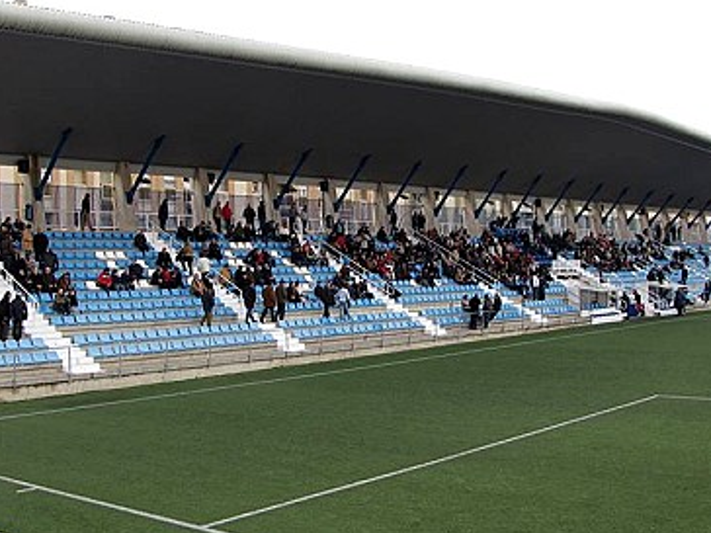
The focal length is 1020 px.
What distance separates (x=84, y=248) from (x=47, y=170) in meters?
2.86

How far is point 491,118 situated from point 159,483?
31356 millimetres

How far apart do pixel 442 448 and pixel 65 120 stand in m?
19.7

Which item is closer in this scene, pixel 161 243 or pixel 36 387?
pixel 36 387

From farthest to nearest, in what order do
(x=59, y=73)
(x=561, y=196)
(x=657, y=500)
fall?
(x=561, y=196) > (x=59, y=73) > (x=657, y=500)

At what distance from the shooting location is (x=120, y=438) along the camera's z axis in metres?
17.2

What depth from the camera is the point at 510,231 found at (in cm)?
5445

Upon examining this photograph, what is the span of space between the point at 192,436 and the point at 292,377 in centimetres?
868

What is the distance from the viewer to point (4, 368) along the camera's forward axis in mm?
23258

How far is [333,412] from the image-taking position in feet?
65.2

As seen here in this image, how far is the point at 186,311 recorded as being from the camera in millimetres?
30462

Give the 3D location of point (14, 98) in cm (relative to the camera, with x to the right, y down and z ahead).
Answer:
(-977, -482, 2878)

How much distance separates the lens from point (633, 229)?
69.6 metres

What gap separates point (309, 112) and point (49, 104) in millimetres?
9785

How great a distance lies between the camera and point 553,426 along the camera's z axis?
17.8 metres

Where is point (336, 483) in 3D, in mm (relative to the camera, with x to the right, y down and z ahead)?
(-249, 2870, 13554)

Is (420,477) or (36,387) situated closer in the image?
(420,477)

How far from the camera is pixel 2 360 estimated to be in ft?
77.3

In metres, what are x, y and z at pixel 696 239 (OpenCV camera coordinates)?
(24.95, -2.02, 76.61)

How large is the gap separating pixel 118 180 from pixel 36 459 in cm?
2203

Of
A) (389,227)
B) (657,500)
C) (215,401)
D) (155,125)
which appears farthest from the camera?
(389,227)

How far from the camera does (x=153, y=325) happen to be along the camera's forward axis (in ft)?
95.6

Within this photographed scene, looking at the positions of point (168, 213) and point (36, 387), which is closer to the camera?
point (36, 387)
